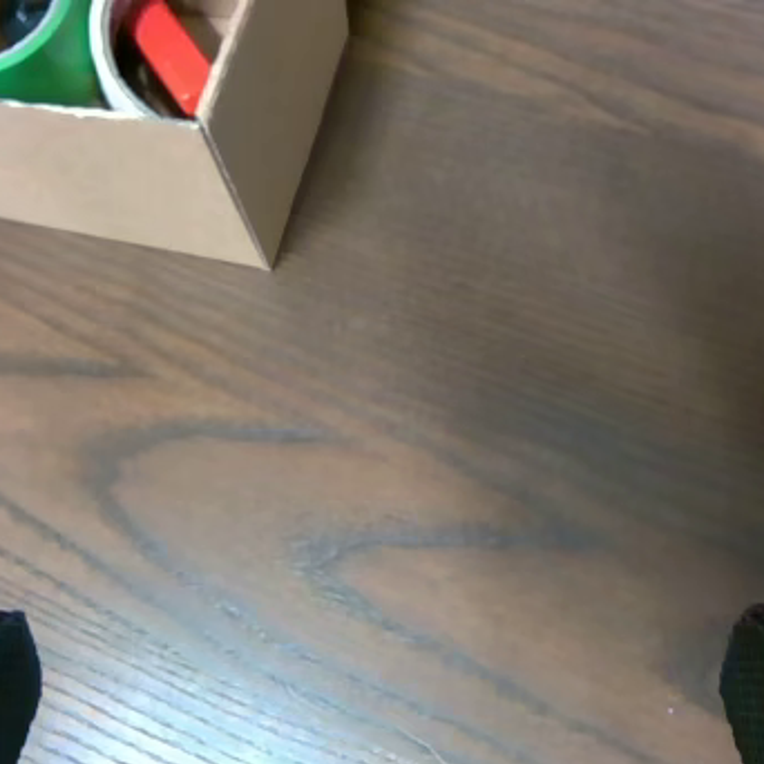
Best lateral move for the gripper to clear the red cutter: right.
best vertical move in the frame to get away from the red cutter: down
